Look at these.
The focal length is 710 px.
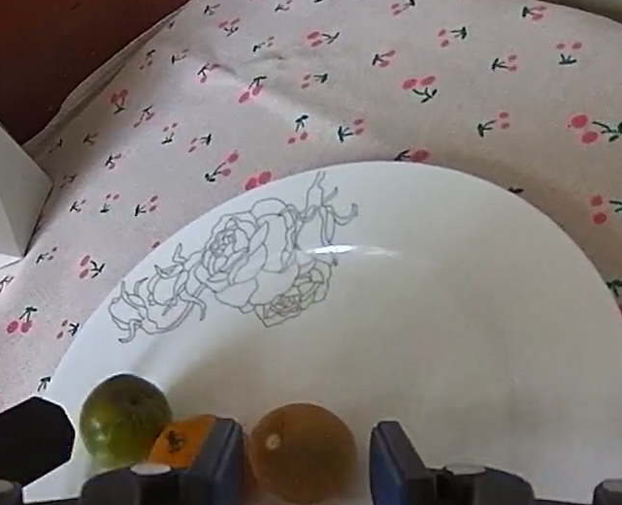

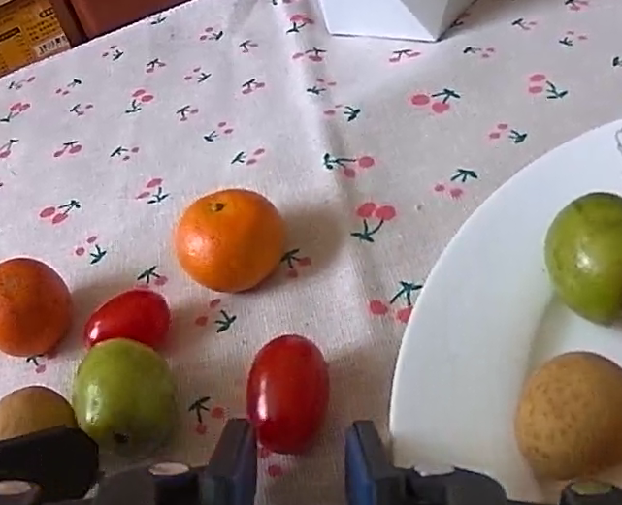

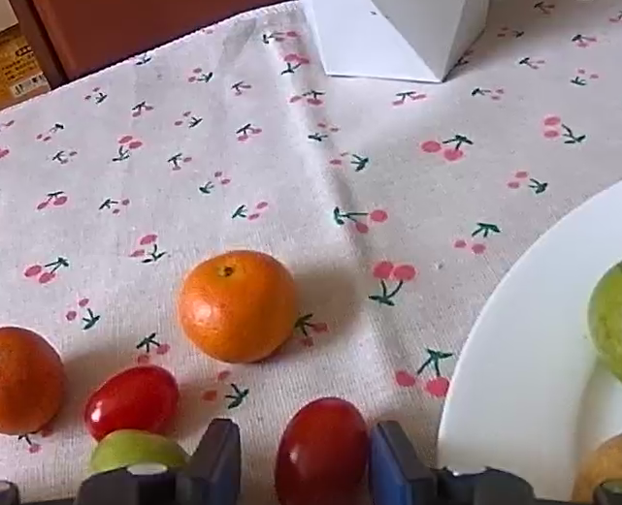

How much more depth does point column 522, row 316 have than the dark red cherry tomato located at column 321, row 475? It's 2.3 centimetres farther away.
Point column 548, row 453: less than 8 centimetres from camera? No
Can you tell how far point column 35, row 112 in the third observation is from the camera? It's roughly 35.7 centimetres from the lens.
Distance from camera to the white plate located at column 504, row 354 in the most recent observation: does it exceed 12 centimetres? Yes
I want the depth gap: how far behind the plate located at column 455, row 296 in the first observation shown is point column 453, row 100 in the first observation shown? The gap is 5.8 centimetres.
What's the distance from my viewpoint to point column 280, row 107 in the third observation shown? It's 30.7 centimetres away.
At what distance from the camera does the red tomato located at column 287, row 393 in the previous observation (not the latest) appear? It's 17.2 centimetres away.
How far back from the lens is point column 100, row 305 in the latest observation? That's 23.6 centimetres.
